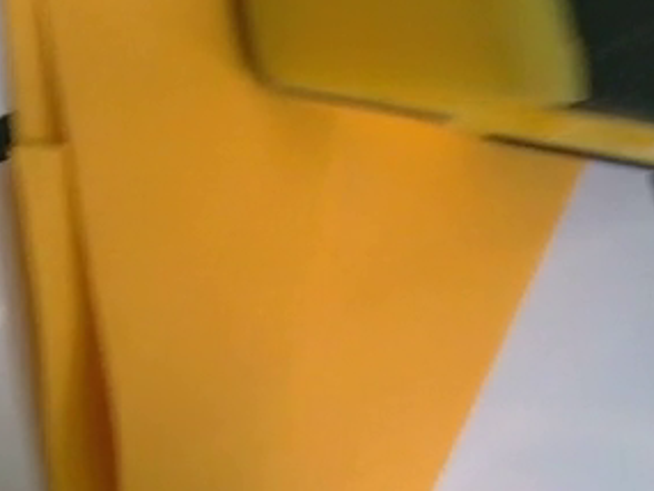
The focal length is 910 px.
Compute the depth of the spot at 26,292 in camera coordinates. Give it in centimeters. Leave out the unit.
8.6
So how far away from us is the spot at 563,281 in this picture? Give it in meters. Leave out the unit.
0.143
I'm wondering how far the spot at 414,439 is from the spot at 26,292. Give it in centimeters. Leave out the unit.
5.5
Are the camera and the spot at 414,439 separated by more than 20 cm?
No
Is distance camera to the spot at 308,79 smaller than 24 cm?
Yes
